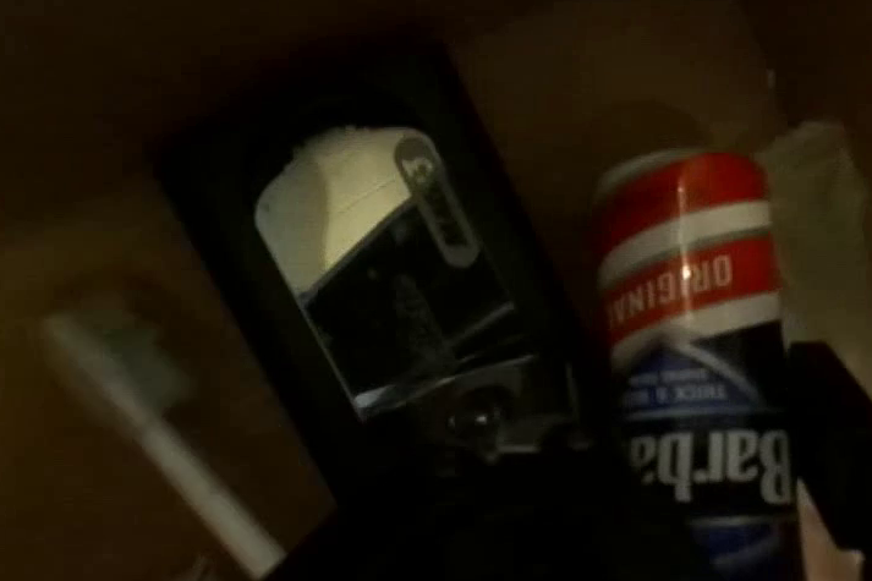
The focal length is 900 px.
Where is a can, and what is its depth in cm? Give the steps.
Position in the image: (687, 266)
Edges: (615, 380), (782, 367)
Size in pixels = sqrt((782 - 615)**2 + (380 - 367)**2) = 168 px
True size ~ 2.8 cm
Distance = focal length * true size / size in pixels = 900 * 2.8 / 168 = 15.0 cm
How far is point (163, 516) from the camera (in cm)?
17.2
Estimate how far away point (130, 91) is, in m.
0.131
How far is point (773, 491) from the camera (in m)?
0.146
